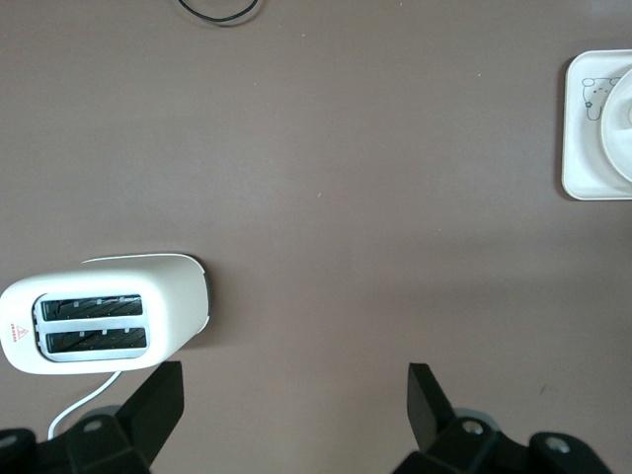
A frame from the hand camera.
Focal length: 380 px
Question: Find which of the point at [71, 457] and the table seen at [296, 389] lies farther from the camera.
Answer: table seen at [296, 389]

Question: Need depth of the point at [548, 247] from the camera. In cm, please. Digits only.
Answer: 60

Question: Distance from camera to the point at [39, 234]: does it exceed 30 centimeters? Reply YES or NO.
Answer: YES.

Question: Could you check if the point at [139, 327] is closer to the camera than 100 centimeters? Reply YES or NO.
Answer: YES.

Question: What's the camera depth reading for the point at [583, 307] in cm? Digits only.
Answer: 60

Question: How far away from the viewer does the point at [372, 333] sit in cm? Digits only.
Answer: 62

